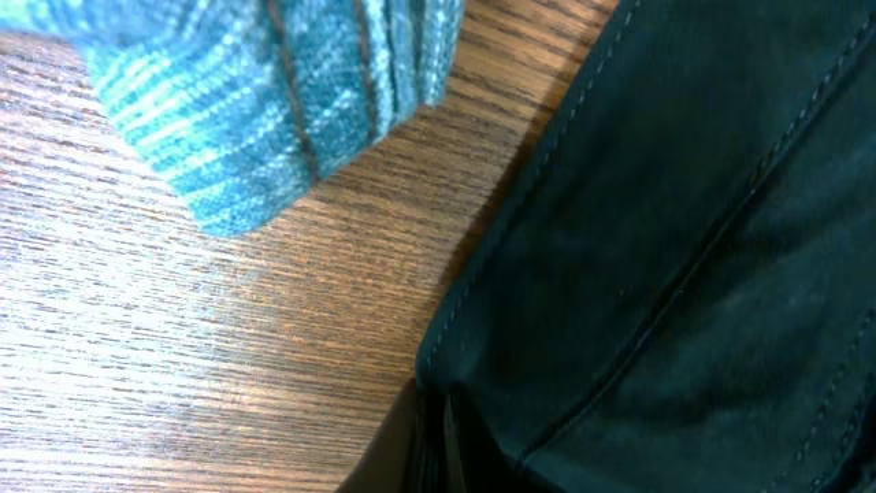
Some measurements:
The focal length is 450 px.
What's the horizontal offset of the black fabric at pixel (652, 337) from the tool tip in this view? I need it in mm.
Right by 49 millimetres.
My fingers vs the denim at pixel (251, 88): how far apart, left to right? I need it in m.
Left by 0.013 metres.
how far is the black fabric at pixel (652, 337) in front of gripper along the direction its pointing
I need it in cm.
1.1 centimetres.
